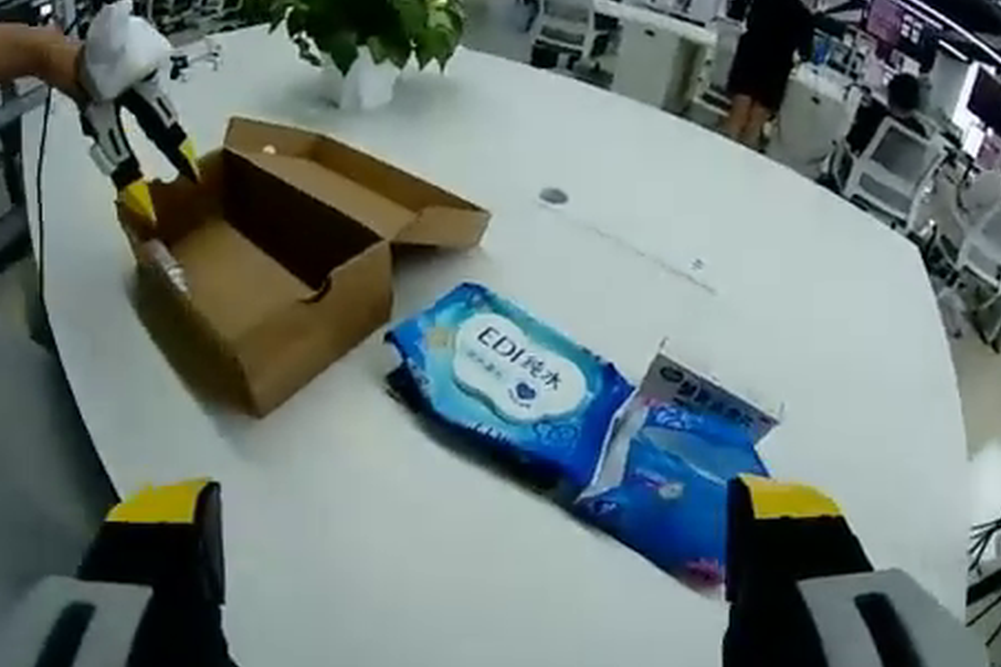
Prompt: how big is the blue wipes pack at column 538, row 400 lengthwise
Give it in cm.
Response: 17.5 centimetres.

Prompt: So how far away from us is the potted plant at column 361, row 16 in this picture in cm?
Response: 67.0 centimetres.

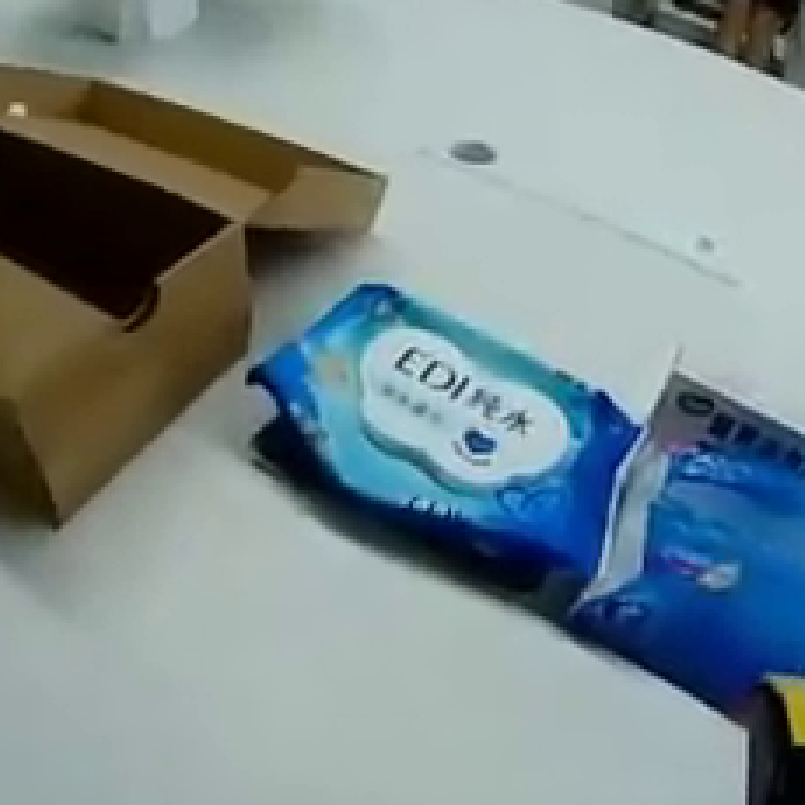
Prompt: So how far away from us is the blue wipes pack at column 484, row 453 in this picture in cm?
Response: 33.7 centimetres.

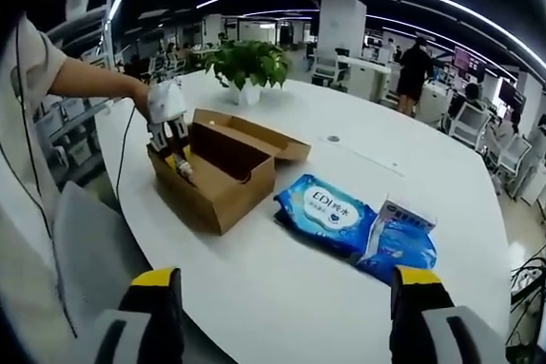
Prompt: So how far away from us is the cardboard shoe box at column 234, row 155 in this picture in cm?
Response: 44.7 centimetres.

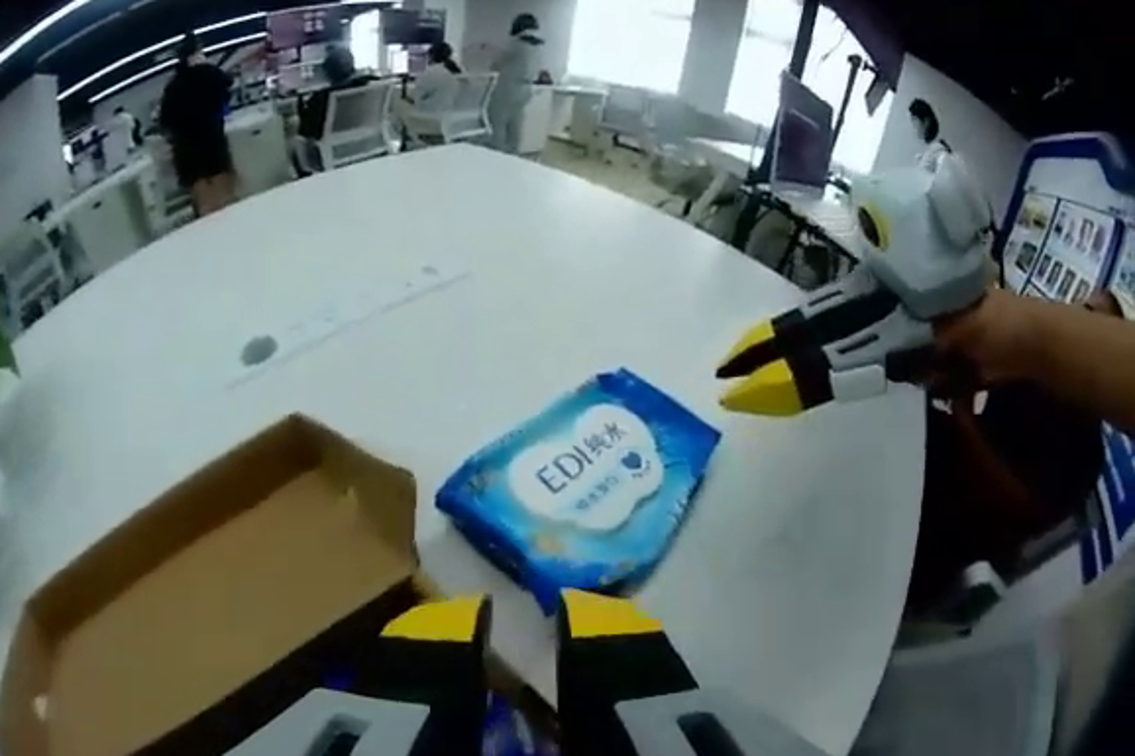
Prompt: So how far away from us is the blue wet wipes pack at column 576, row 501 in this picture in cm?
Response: 23.3 centimetres.

